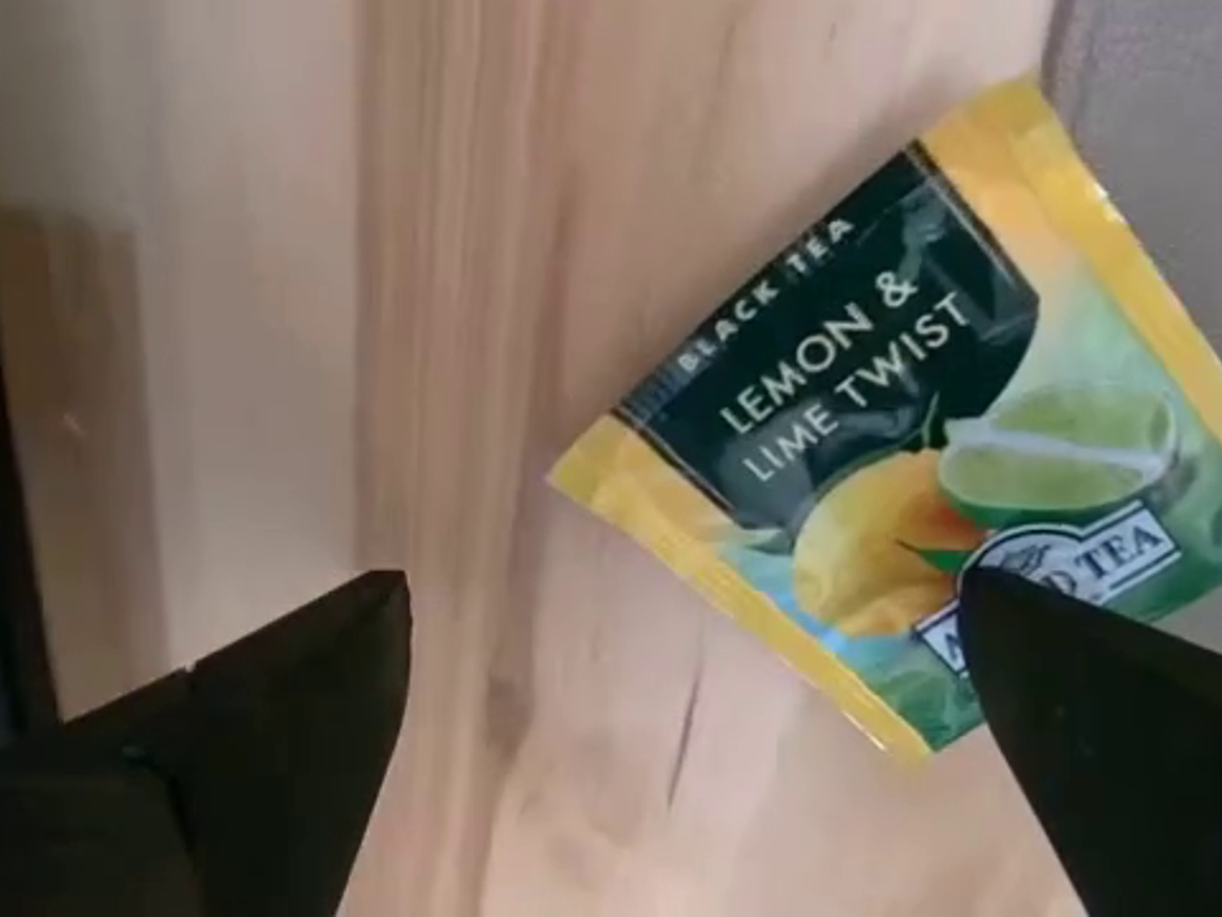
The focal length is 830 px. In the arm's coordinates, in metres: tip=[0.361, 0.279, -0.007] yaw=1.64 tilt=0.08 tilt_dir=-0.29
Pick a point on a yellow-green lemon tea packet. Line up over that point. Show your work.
Yellow-green lemon tea packet: pixel (945, 434)
Where the gripper would land: (695, 601)
Error right in the image ≈ 0.027 m
Error up in the image ≈ 0.028 m
Image right, in the arm's axes = (cos(yaw), sin(yaw)) = (cos(1.64), sin(1.64)) = (-0.069, 0.998)
Image up, in the arm's axes = (-sin(yaw), cos(yaw)) = (-0.998, -0.069)
Move = error right · image right + error up · image up = 0.027 · (-0.069, 0.998) + 0.028 · (-0.998, -0.069) = (-0.030, 0.025) m
Goal = tip + move = (0.361, 0.279) + (-0.030, 0.025) = (0.331, 0.304) m
Distance to move = √((-0.030)² + 0.025²) = 0.039 m
Already lined up (within 0.02 m)? 0.039 ≥ 0.02, so no
